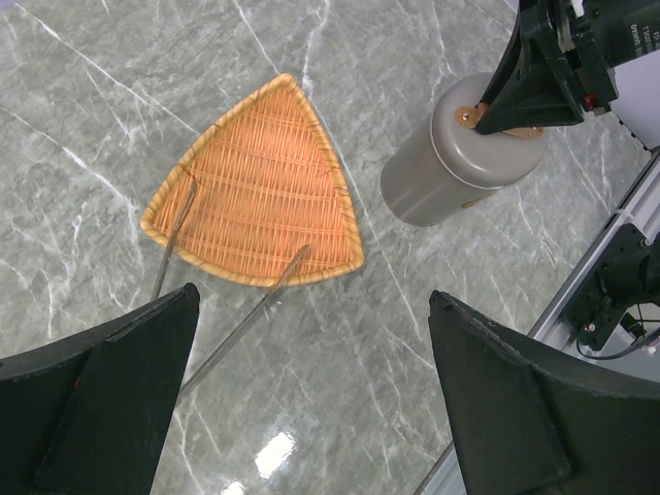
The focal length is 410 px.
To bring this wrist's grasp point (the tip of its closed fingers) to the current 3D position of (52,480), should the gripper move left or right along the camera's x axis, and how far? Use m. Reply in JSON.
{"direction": "left", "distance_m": 0.046}

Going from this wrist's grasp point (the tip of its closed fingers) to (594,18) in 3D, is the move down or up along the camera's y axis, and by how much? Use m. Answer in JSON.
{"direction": "up", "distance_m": 0.154}

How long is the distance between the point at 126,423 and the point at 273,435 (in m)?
0.35

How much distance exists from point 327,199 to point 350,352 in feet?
0.58

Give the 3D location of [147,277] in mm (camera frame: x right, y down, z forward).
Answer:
(-190, 29, 422)

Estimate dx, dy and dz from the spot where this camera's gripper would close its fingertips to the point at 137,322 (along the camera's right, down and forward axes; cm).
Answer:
(-4.4, 0.1, -4.4)

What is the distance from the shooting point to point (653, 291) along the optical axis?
480 mm

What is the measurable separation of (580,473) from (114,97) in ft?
1.72

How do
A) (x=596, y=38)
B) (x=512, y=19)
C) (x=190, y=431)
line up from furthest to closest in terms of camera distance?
1. (x=512, y=19)
2. (x=190, y=431)
3. (x=596, y=38)

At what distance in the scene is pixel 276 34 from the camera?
1.712ft

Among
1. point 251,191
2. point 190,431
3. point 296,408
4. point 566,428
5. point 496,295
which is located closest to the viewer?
point 566,428

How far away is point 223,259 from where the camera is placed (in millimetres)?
428

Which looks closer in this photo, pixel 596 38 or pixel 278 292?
pixel 596 38

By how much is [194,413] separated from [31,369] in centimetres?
37.1

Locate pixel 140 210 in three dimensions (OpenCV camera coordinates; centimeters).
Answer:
(-20.3, -4.2, 43.4)

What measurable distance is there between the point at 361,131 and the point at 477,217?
0.19 m

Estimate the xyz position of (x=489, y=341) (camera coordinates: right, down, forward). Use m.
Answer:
(0.038, 0.021, 0.094)

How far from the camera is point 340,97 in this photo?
0.53 m

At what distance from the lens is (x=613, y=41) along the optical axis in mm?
240

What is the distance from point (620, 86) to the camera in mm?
634

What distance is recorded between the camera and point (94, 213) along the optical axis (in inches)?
16.63

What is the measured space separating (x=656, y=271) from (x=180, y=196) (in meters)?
0.55

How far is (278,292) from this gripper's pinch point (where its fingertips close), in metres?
0.31

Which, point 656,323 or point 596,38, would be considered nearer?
point 596,38

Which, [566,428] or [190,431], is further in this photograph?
[190,431]

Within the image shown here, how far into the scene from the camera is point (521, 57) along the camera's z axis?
27.1cm

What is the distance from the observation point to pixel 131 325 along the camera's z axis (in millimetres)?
103
